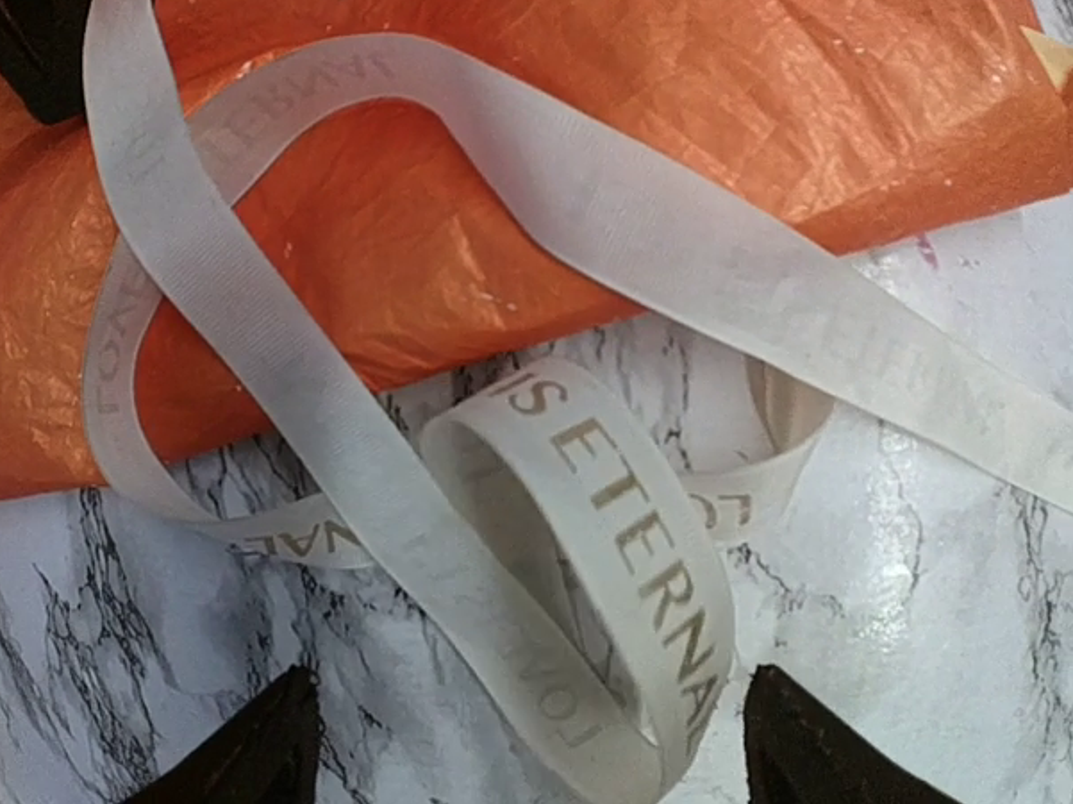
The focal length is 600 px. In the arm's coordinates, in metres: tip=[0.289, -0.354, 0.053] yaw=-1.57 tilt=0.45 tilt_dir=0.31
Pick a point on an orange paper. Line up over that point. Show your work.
Orange paper: at (866, 93)
Going straight down, the gripper lands at: (550, 636)
Error right in the image ≈ 0.061 m
Error up in the image ≈ 0.104 m
Image right, in the arm's axes = (cos(yaw), sin(yaw)) = (cos(-1.57), sin(-1.57)) = (0.001, -1.000)
Image up, in the arm's axes = (-sin(yaw), cos(yaw)) = (1.000, 0.001)
Move = error right · image right + error up · image up = 0.061 · (0.001, -1.000) + 0.104 · (1.000, 0.001) = (0.104, -0.061) m
New position = tip + move = (0.289, -0.354) + (0.104, -0.061) = (0.393, -0.415) m
Distance to move = √(0.104² + (-0.061)²) = 0.121 m
Lined up before the move (within 0.02 m)? 0.121 ≥ 0.02, so no
